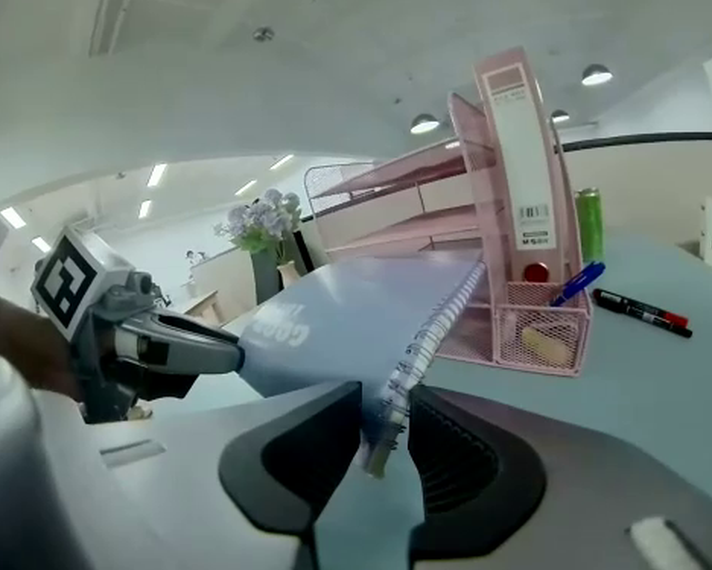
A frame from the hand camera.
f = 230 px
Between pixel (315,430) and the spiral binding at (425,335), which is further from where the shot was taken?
spiral binding at (425,335)
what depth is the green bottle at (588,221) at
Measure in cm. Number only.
29.9
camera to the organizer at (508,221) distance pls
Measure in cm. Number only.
20.1
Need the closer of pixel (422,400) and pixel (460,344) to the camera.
pixel (422,400)
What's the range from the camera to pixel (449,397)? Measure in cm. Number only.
8.1
